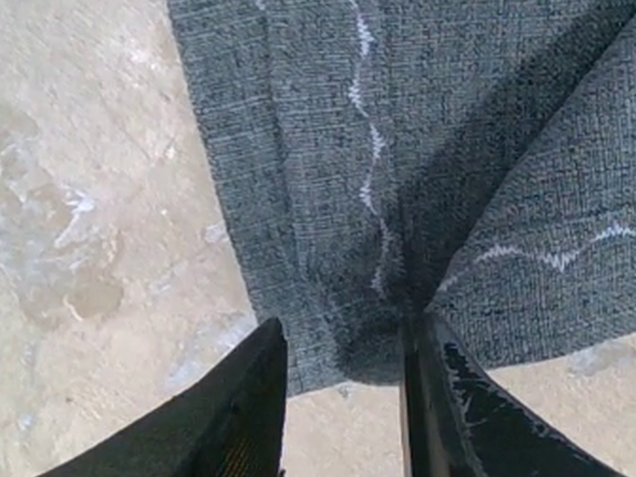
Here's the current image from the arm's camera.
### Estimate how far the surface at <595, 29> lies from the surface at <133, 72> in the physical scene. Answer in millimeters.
95 millimeters.

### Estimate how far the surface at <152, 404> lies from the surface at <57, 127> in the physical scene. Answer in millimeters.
77 millimeters.

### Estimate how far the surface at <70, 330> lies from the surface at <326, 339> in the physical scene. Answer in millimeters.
62 millimeters.

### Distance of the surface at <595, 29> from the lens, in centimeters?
16.0 centimeters.

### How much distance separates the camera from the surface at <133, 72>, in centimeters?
16.9 centimeters.

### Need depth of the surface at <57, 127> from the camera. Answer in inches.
6.9 inches.

